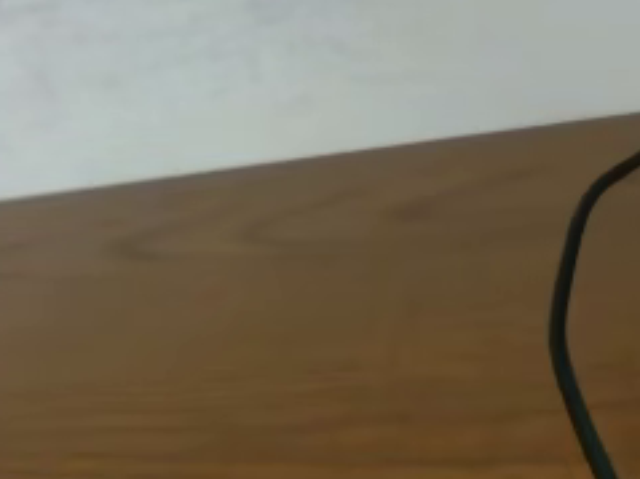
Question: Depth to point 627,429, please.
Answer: 326mm

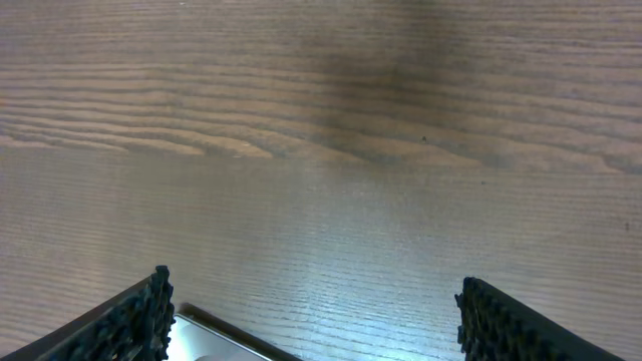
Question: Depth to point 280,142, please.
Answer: 263mm

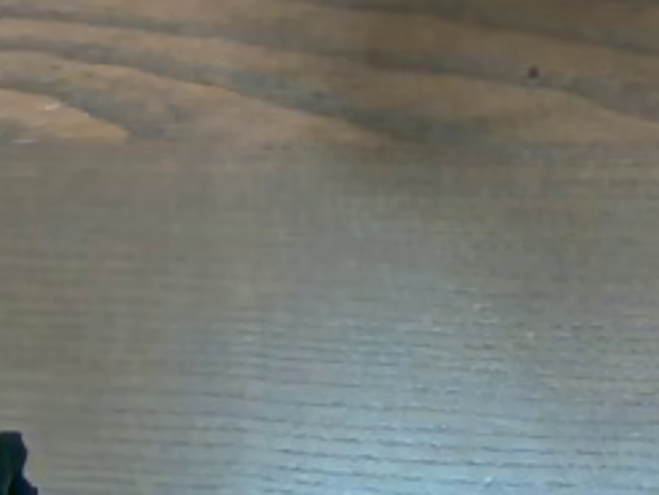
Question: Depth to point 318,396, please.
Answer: 252mm

